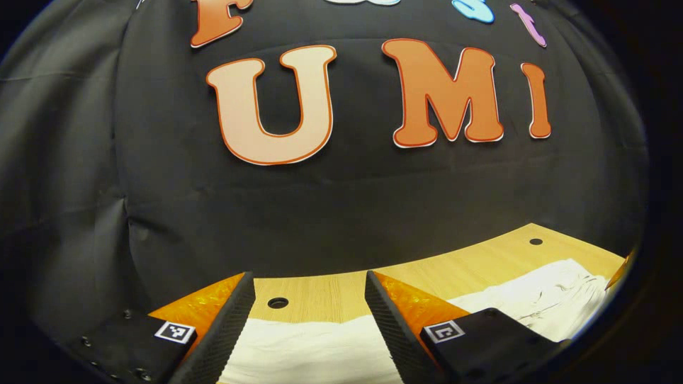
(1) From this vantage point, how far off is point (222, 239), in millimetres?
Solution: Depth: 591 millimetres.
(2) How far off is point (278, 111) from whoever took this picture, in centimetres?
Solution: Roughly 48.8 centimetres.
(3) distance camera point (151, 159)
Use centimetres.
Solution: Looks like 44.8 centimetres.
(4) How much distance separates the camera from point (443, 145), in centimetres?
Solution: Its depth is about 55.2 centimetres.
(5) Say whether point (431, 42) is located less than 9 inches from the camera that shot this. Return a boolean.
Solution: false
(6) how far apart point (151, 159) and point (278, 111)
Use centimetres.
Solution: It comes to 38.3 centimetres.
